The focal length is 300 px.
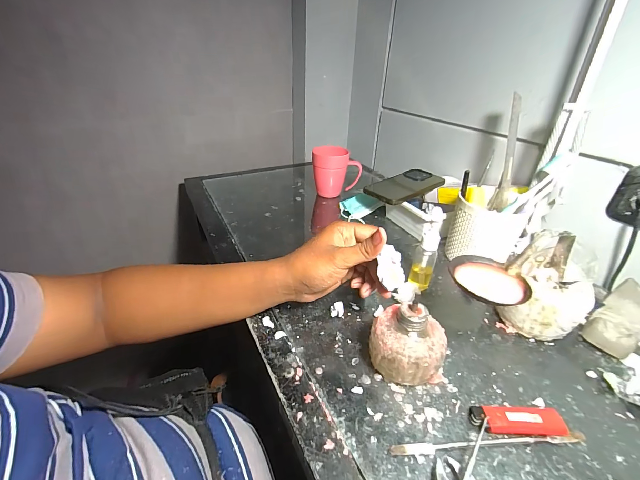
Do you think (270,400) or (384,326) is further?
(270,400)

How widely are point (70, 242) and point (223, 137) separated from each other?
0.472m

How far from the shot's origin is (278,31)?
2.414 feet

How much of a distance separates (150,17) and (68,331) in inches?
24.51

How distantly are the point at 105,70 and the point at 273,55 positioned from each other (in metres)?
0.379

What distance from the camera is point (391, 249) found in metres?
0.322

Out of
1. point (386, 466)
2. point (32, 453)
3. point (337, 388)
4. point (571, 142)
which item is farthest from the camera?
point (571, 142)

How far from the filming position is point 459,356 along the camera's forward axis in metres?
0.333

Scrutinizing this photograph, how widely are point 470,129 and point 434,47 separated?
295mm

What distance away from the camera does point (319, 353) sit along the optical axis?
13.03 inches

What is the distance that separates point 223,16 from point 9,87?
45.3 cm

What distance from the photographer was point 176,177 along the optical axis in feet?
2.651

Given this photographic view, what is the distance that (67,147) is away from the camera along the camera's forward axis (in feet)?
2.249

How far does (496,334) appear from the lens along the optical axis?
360 mm

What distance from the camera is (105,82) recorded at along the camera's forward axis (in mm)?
650

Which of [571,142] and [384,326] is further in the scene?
[571,142]

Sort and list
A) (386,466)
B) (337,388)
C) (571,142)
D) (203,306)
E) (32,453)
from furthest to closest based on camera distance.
(571,142), (203,306), (337,388), (386,466), (32,453)

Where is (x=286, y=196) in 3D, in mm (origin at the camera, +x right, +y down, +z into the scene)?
(-76, -99, 677)

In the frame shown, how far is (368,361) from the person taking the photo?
327 mm

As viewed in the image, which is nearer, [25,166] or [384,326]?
[384,326]

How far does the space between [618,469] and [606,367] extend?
0.116m

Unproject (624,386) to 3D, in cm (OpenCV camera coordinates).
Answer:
(31.0, 14.9, 30.2)

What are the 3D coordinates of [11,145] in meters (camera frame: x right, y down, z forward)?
(-0.663, -0.204, 0.636)
